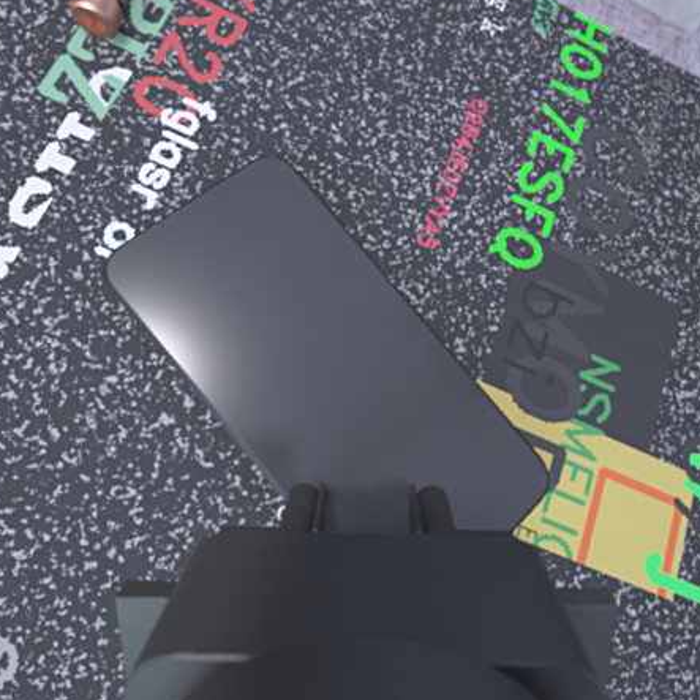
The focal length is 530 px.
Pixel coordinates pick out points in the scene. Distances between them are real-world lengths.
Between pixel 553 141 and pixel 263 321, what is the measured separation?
14.9 centimetres

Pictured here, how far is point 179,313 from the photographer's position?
17.3 cm

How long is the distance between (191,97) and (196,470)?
136 mm

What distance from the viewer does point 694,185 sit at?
9.07 inches

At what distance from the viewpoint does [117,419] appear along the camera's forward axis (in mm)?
171

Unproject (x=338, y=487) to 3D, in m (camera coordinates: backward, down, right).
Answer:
(-0.171, 0.044, -0.003)

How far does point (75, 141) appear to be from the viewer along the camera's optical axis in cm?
18.6

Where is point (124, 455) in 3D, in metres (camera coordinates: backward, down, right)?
(-0.170, 0.033, -0.071)

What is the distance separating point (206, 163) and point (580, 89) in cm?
16.7

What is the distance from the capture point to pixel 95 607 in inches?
6.31

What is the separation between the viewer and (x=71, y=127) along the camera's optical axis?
0.187m

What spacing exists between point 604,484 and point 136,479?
0.166 meters

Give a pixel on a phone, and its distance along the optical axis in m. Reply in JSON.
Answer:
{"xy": [319, 357], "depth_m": 0.178}

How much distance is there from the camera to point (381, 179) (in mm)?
204

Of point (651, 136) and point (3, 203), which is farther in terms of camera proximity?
point (651, 136)

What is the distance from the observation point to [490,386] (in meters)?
0.195
